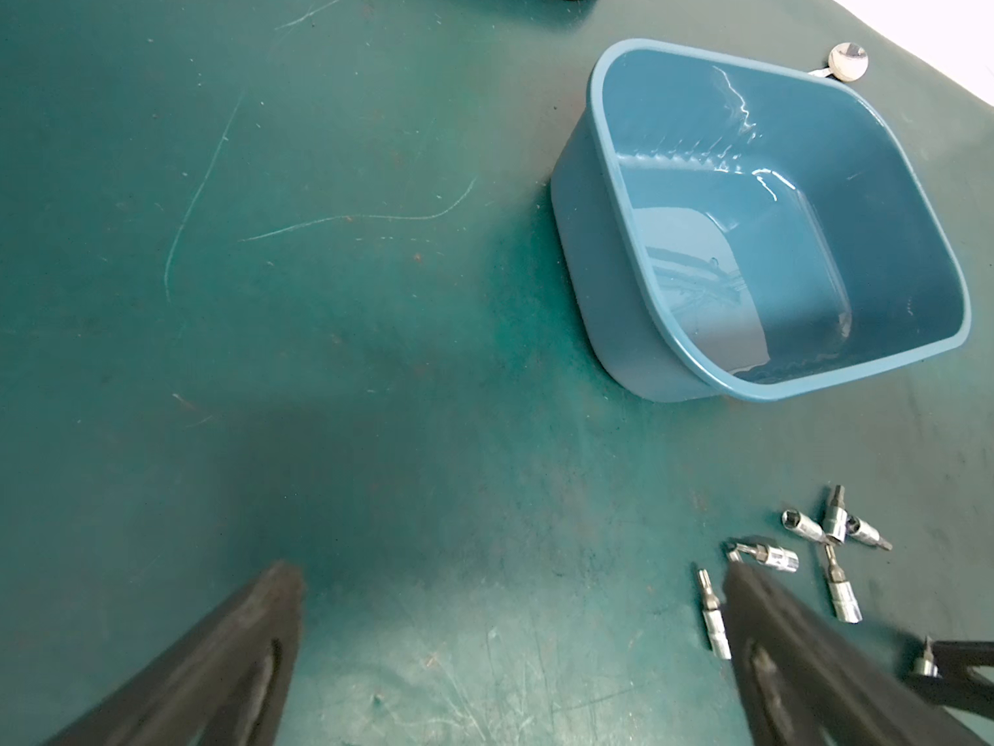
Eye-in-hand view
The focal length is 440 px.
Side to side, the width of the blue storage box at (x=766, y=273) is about 16.4 centimeters.
